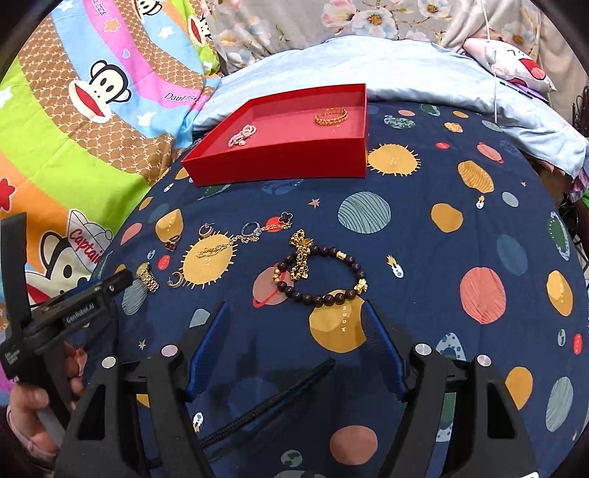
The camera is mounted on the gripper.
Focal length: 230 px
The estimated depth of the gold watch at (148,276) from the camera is 8.4 inches.
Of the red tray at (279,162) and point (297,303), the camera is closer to point (297,303).
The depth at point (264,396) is 5.1 inches.
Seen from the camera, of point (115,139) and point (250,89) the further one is point (250,89).
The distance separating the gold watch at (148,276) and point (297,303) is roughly 6.7 inches.
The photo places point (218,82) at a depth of 26.1 inches.
